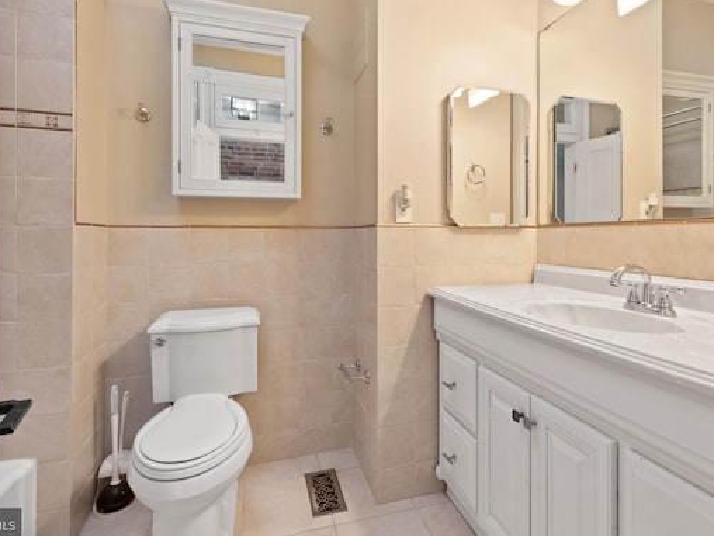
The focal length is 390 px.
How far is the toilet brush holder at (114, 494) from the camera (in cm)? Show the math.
Edge pixels: (96, 496), (134, 496)
Real size: about 15.5 cm
Size in pixels = 134 - 96 = 38 px
Depth = focal length * real size / size in pixels = 390 * 15.5 / 38 = 159.1 cm
